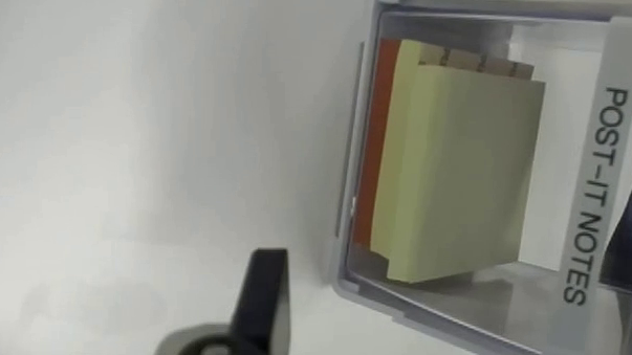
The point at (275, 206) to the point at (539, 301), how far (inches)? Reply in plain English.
Measured point to point, the point at (275, 206) and the point at (539, 301) are 4.2 in apart.
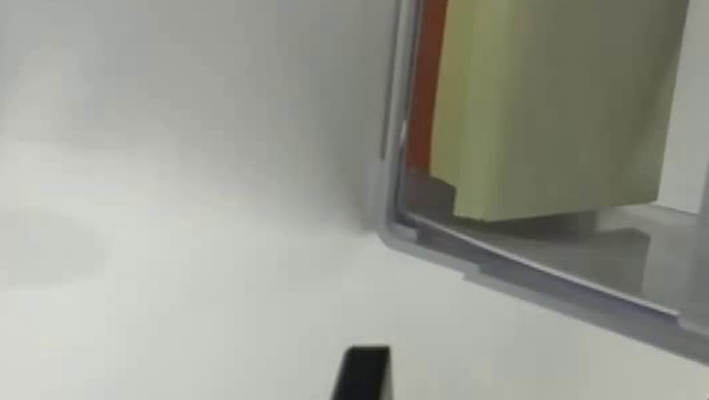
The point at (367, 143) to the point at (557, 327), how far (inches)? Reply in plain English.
Measured point to point, the point at (367, 143) and the point at (557, 327) are 4.6 in apart.
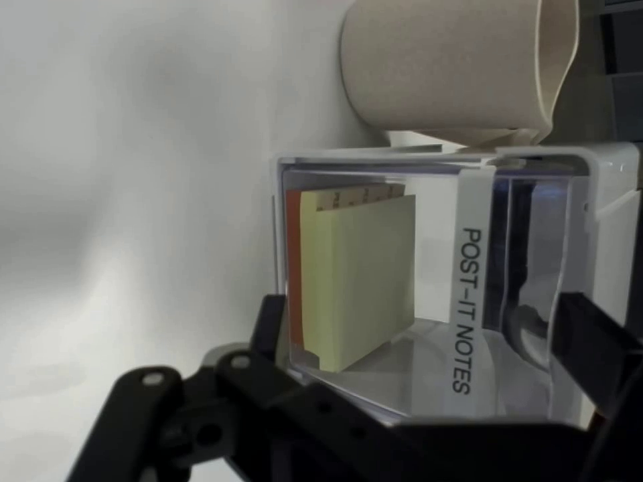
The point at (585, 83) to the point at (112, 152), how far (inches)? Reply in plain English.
Measured point to point, the point at (585, 83) and the point at (112, 152) are 172.3 in apart.
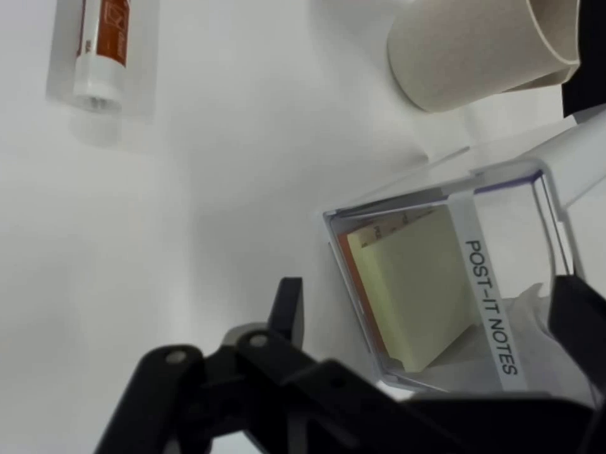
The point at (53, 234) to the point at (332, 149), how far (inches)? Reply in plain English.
Measured point to point, the point at (53, 234) and the point at (332, 149) are 6.1 in apart.
